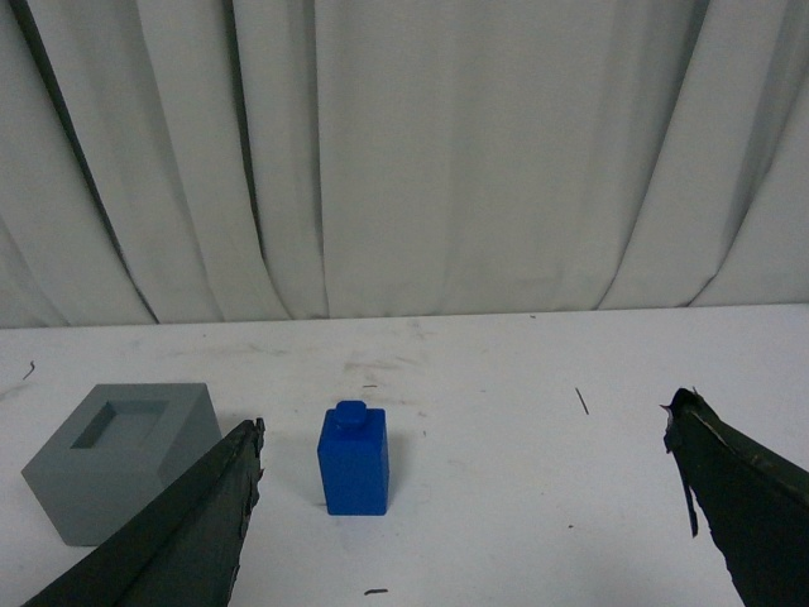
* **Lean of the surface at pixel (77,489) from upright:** 2 deg
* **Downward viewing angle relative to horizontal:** 30 deg
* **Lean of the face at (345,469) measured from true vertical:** 0 deg
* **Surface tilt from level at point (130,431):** 0 deg
